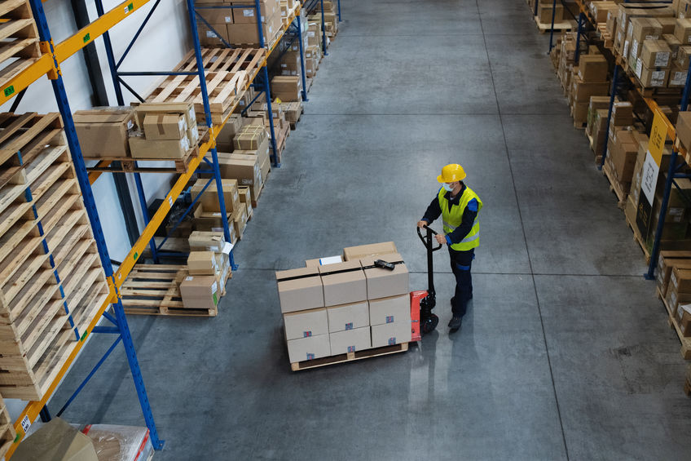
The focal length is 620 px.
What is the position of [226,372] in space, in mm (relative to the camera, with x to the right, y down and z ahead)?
(-1316, 1574, 6930)

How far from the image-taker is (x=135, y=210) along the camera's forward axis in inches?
341

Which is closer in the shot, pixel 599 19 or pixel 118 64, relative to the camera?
pixel 118 64

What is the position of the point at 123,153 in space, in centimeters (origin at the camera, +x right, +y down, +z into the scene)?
(-231, -80, 649)

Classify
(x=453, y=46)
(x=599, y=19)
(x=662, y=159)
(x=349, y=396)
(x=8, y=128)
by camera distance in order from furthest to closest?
1. (x=453, y=46)
2. (x=599, y=19)
3. (x=662, y=159)
4. (x=349, y=396)
5. (x=8, y=128)

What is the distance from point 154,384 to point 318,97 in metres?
8.81

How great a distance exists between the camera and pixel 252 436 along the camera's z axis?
6152 millimetres

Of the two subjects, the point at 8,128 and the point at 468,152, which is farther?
the point at 468,152

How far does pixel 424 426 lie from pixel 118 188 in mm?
4804

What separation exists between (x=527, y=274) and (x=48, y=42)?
20.6ft

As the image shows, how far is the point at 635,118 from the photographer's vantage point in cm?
1014

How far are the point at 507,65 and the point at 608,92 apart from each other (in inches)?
154

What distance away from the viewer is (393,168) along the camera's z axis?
11.1m

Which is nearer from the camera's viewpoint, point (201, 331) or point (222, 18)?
point (201, 331)

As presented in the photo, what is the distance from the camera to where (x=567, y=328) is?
288 inches

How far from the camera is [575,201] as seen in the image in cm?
979

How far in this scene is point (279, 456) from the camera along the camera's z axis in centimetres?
593

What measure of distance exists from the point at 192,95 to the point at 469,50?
33.3 ft

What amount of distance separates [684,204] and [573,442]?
3535 millimetres

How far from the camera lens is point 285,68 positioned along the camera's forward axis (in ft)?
45.1

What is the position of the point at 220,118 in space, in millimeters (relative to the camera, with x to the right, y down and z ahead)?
(-1591, -1420, 7938)

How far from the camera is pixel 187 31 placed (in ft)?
34.3

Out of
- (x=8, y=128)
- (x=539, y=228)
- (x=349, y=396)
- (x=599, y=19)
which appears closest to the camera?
(x=8, y=128)
